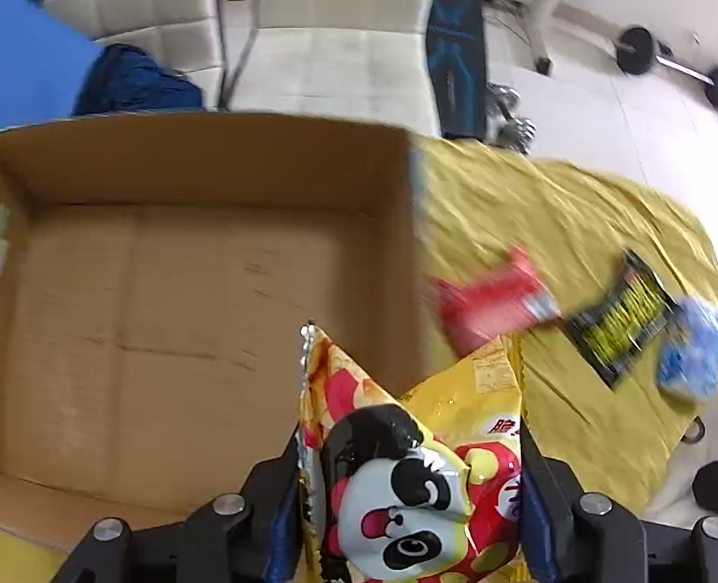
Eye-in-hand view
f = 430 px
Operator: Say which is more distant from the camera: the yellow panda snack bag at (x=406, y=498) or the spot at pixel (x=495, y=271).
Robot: the spot at pixel (x=495, y=271)
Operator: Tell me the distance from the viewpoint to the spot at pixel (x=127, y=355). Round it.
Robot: 11 inches
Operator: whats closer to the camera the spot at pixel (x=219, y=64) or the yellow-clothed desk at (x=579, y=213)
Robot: the yellow-clothed desk at (x=579, y=213)
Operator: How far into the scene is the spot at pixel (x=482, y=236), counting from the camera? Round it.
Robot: 14 inches
